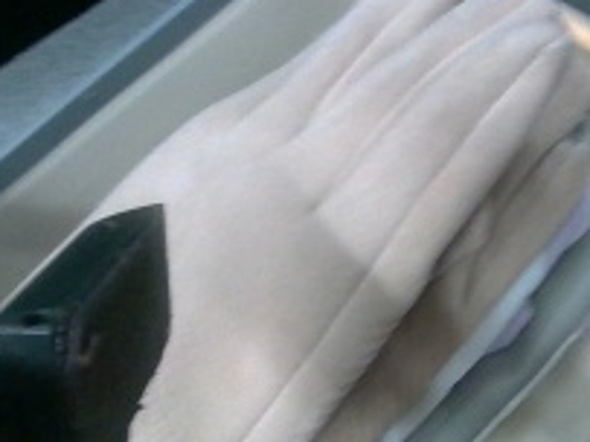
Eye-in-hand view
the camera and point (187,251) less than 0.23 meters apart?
yes

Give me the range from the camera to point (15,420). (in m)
From the viewpoint of this photo, point (15,420) is 0.073 meters away.

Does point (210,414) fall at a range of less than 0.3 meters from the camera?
yes

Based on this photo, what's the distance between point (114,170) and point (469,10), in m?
The estimated distance from point (469,10) to point (114,170) is 0.143 meters.

